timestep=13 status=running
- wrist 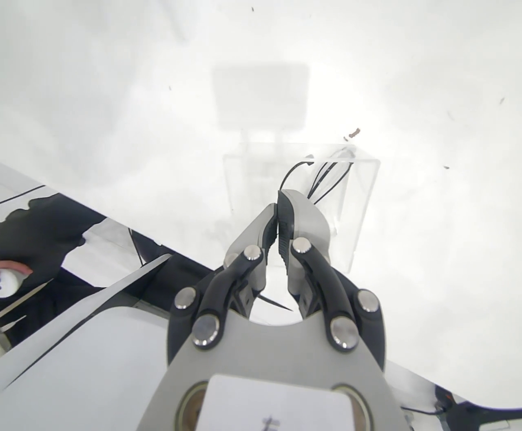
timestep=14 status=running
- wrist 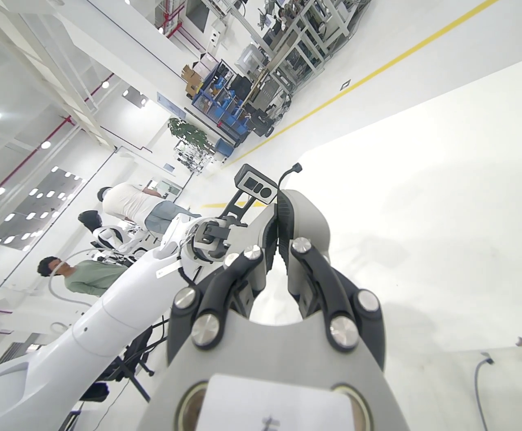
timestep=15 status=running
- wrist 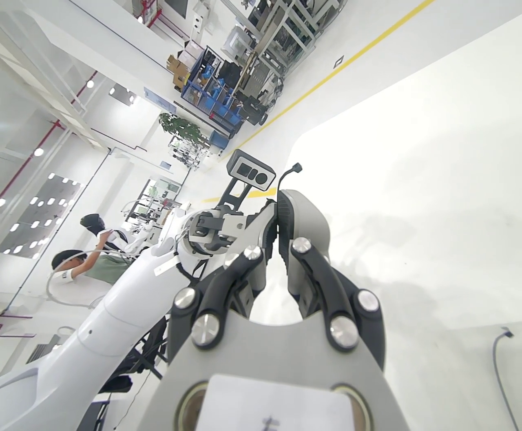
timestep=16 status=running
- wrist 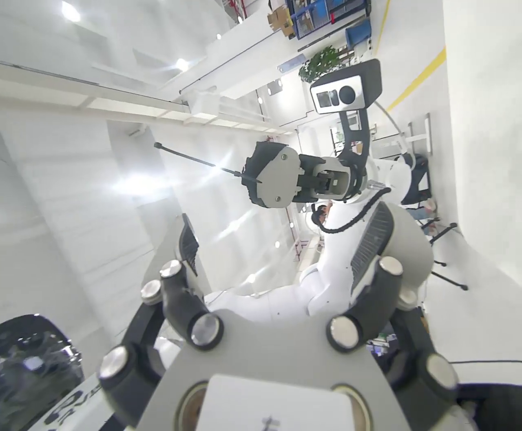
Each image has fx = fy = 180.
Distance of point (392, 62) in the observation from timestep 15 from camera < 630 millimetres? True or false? False
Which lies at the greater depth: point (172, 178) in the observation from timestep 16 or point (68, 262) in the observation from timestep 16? Point (172, 178) in the observation from timestep 16
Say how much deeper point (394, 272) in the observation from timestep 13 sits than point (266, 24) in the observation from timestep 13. 81 millimetres
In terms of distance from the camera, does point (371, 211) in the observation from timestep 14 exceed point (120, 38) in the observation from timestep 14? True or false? False
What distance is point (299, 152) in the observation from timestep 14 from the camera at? 2207 millimetres
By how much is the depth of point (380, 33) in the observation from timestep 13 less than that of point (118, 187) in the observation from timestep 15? 5565 millimetres
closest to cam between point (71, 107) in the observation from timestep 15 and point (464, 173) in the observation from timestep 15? Point (464, 173) in the observation from timestep 15
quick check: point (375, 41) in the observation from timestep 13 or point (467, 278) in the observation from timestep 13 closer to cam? Point (375, 41) in the observation from timestep 13
